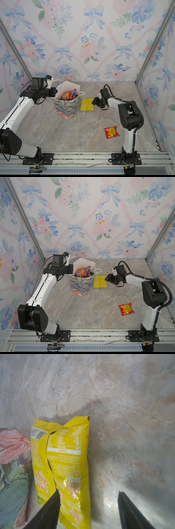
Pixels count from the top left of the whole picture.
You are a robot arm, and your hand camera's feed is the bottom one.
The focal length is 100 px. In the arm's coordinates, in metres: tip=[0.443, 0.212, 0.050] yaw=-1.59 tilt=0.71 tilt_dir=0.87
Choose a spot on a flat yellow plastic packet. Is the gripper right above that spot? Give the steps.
Flat yellow plastic packet: at (65, 460)
Going straight down, the gripper lands at: (103, 483)
Gap right in the picture ≈ -0.029 m
Gap up in the picture ≈ 0.031 m
Picture right, in the arm's axes = (cos(yaw), sin(yaw)) = (cos(-1.59), sin(-1.59)) = (-0.019, -1.000)
Picture up, in the arm's axes = (-sin(yaw), cos(yaw)) = (1.000, -0.019)
Move = gap right × picture right + gap up × picture up = -0.029 × (-0.019, -1.000) + 0.031 × (1.000, -0.019) = (0.032, 0.028) m
New position = tip + move = (0.443, 0.212) + (0.032, 0.028) = (0.475, 0.240) m
Length of the move = √(0.032² + 0.028²) = 0.043 m
Lined up (within 0.02 m)? 0.043 ≥ 0.02, so no
